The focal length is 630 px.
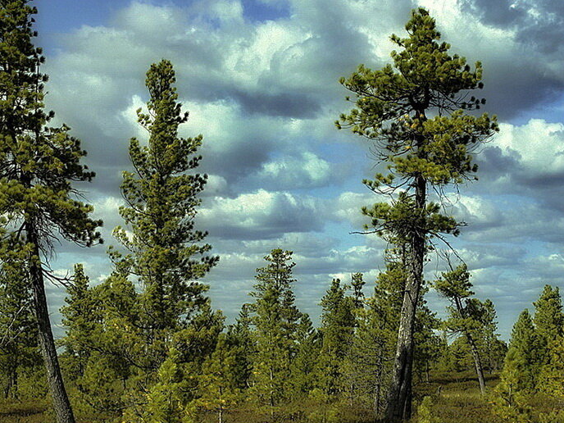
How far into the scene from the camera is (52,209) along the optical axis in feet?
63.9

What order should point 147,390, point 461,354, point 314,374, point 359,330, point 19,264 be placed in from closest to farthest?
point 147,390 < point 19,264 < point 359,330 < point 314,374 < point 461,354

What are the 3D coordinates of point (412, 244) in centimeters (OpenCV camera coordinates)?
(400, 100, 1950)

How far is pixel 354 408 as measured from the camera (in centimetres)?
2923

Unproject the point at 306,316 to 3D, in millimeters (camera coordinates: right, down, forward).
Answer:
(2400, 10530, 64224)

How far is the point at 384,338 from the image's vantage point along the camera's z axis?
37580 millimetres

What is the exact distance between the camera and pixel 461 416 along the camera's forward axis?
24263 mm

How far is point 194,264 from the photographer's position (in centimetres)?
2598

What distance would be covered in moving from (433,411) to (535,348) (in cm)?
4309

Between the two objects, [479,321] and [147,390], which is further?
[479,321]

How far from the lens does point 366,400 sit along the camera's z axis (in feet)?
142

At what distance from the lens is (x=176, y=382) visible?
1402 centimetres

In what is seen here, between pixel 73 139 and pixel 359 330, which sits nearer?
pixel 73 139

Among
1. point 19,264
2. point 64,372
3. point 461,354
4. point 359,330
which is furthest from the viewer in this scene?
point 461,354

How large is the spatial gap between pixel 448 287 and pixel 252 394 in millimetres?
14544

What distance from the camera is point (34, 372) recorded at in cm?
5322

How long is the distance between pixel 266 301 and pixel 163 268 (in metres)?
21.8

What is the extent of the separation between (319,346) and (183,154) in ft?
169

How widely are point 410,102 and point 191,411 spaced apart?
1172 cm

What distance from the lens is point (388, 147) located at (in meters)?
20.0

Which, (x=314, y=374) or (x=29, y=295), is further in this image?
(x=314, y=374)

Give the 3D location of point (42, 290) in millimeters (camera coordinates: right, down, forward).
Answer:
(-7494, 2463, 19417)

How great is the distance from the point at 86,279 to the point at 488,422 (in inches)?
1076
